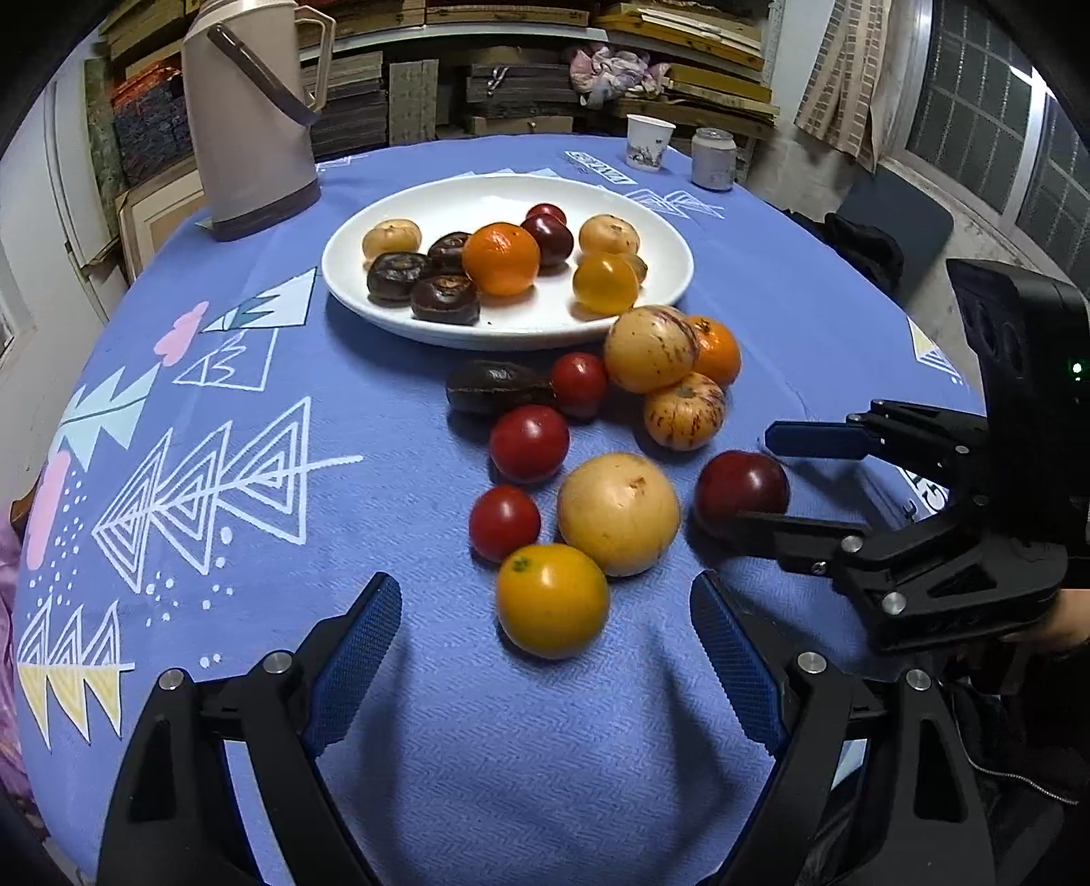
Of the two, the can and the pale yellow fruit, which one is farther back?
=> The can.
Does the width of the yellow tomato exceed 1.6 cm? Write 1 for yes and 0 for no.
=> 1
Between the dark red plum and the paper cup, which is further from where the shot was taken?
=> The paper cup.
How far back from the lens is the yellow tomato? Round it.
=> ~12 cm.
